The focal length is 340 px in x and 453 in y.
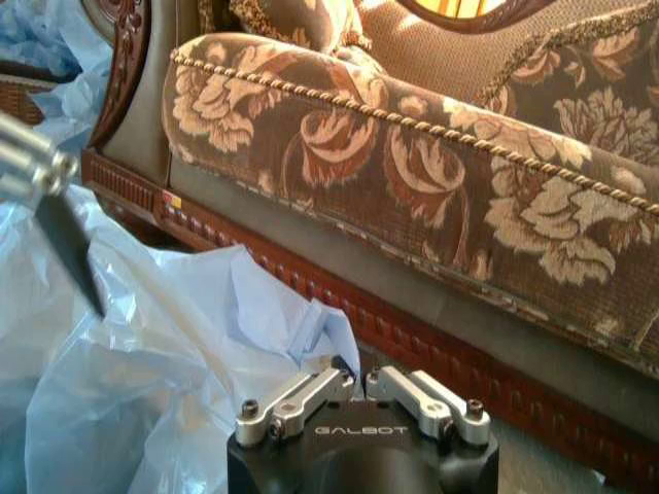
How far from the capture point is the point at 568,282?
497mm

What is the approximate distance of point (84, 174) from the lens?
871mm

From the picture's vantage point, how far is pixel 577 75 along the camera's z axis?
3.188 feet

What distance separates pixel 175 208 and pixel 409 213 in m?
0.573

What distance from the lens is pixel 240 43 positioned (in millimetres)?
648

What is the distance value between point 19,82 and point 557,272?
1.550 metres

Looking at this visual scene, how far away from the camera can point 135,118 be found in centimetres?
79.5

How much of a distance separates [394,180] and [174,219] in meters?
0.560

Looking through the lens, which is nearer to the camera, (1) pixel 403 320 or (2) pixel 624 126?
(1) pixel 403 320

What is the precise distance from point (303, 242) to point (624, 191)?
0.552m

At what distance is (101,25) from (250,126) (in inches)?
18.64

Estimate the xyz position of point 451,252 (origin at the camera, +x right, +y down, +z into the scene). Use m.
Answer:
(0.193, -0.001, 0.541)

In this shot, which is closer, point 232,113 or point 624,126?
point 232,113

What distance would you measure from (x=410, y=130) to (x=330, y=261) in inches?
10.82

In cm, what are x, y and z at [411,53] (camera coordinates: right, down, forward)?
(31.3, -59.7, 132.1)

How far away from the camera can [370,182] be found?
569 millimetres

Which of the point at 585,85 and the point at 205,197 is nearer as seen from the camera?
the point at 205,197

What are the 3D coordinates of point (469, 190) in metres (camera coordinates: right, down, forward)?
(0.216, -0.074, 0.527)

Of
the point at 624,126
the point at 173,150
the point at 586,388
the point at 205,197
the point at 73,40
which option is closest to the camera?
the point at 586,388

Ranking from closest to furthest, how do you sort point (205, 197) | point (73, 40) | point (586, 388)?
point (586, 388) < point (205, 197) < point (73, 40)

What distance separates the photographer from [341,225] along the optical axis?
603 mm

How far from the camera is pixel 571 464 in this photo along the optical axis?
2.208 feet

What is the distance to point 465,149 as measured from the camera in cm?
52.8
